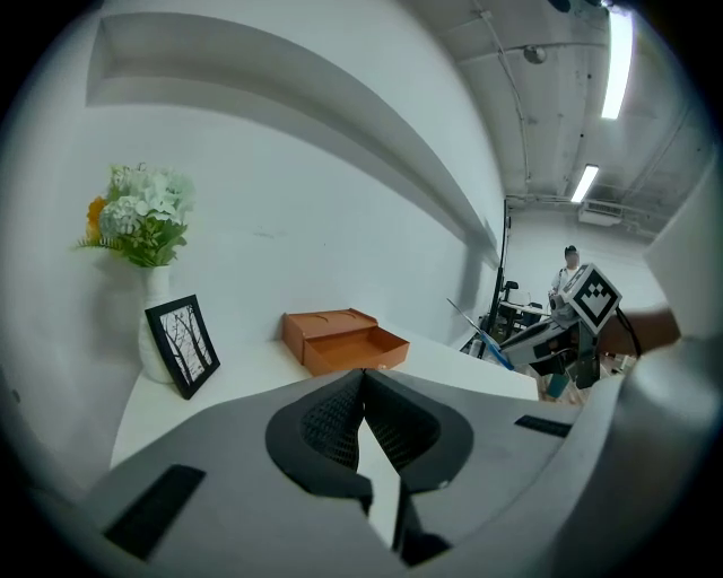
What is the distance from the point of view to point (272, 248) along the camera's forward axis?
0.430 m

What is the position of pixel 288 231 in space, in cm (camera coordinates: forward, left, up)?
(45.0, 21.3, 15.8)

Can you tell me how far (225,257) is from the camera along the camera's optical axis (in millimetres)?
352

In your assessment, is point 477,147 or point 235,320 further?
point 477,147

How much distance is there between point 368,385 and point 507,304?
441.7 cm

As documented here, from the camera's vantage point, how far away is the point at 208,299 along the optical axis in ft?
1.103

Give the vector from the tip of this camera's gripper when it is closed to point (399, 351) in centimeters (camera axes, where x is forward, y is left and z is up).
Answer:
(31.7, -8.6, -11.6)

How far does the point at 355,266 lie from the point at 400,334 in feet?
1.057

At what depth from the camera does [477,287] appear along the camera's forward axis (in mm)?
2189

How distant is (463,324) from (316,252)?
2192 mm

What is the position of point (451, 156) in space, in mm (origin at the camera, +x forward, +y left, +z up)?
(755, -491, 736)

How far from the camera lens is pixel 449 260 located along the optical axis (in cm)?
125.6

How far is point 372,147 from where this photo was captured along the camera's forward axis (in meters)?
0.580

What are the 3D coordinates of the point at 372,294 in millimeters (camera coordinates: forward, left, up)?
(727, -37, -29)

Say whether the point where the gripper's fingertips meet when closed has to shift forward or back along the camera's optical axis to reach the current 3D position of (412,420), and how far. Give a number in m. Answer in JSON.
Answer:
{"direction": "back", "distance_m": 0.044}

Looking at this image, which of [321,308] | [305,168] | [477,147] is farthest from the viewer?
[477,147]

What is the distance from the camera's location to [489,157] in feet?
5.314

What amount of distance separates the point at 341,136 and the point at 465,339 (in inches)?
112.52

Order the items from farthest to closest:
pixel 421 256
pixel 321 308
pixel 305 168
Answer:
pixel 421 256 > pixel 321 308 > pixel 305 168

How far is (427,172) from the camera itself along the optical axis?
2.457 feet

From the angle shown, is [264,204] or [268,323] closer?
[264,204]

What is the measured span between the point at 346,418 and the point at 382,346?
1.486 feet

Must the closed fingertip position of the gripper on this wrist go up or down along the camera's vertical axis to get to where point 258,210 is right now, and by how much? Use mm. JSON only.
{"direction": "up", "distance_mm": 255}

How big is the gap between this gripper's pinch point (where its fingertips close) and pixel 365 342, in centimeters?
45.0

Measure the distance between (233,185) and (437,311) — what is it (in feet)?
4.550

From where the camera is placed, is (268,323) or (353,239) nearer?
(268,323)

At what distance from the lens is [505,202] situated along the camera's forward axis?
121.2 centimetres
